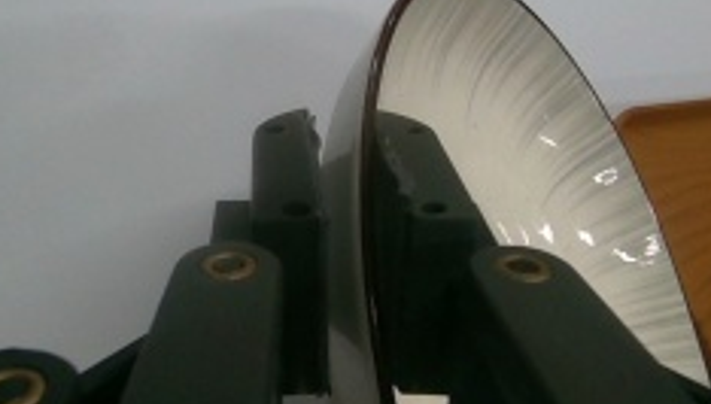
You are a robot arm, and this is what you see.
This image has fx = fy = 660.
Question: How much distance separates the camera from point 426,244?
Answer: 8.4 centimetres

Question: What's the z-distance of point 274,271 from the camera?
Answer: 7.6 centimetres

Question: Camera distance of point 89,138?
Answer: 17.0 centimetres

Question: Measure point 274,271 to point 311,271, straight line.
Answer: 1.0 centimetres

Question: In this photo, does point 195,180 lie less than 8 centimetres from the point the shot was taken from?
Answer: no

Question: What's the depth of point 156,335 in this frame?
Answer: 6.4 centimetres

